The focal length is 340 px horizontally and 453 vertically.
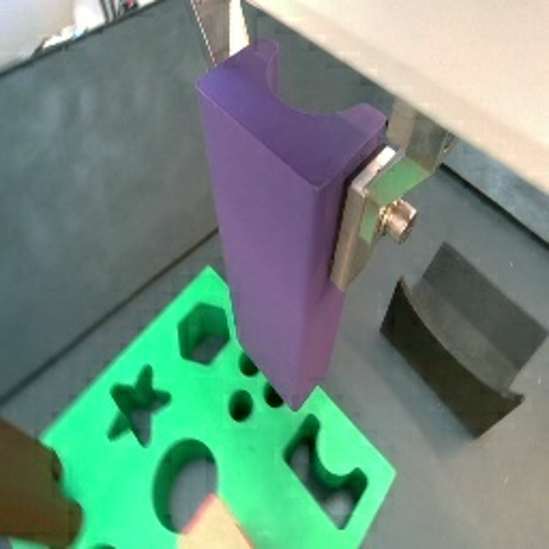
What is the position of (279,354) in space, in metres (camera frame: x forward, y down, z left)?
(0.183, 0.032, -0.006)

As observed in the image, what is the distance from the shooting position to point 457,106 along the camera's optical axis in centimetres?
6.0

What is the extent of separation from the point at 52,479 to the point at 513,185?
0.551 metres

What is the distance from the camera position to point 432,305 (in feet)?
1.246

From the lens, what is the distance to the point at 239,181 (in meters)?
0.126

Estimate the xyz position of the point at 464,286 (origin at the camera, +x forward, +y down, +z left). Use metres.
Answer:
(0.371, 0.008, -0.218)

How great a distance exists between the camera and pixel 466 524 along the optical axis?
0.289m

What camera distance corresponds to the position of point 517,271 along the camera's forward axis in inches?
15.99

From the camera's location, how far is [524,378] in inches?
13.61

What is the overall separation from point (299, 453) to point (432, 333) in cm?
14.9

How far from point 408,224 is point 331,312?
0.070m

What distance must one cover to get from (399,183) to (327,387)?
27.4 centimetres

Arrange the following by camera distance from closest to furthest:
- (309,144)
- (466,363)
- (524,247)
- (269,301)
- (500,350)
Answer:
(309,144), (269,301), (466,363), (500,350), (524,247)

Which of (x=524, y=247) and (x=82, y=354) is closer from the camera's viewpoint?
(x=82, y=354)

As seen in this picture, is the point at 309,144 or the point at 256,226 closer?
the point at 309,144

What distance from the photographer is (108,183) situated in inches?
14.84

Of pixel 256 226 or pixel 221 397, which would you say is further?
pixel 221 397

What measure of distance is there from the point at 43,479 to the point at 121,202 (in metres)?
0.228

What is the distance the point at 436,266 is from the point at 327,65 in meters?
0.274

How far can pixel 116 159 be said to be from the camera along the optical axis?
0.379 metres

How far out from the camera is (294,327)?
0.151 m

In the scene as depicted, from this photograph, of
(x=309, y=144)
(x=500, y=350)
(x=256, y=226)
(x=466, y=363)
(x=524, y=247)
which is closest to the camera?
(x=309, y=144)

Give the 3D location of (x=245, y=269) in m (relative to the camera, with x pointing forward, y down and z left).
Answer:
(0.162, -0.003, 0.011)
